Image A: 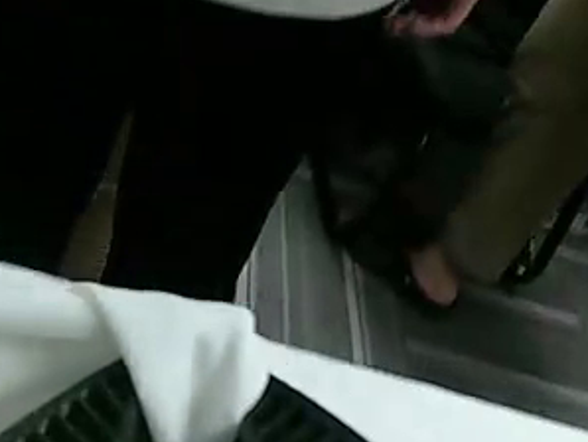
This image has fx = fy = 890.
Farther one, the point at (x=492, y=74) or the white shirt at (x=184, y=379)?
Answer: point at (x=492, y=74)
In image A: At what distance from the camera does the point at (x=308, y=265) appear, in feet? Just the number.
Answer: 5.5
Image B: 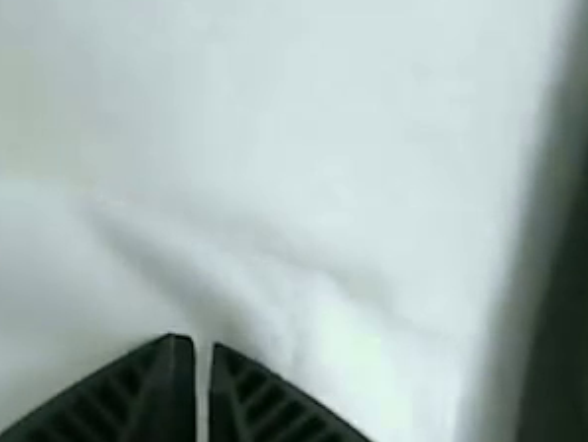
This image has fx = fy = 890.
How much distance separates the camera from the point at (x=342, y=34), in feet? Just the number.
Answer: 0.4
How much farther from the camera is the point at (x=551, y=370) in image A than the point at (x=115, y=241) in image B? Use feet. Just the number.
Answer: 5.2
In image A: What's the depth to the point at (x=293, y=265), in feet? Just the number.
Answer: 5.5
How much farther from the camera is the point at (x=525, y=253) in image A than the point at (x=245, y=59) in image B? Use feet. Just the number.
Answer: 5.8
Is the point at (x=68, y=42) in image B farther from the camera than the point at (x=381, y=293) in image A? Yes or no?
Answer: no
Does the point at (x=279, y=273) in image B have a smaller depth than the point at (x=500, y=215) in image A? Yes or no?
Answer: yes
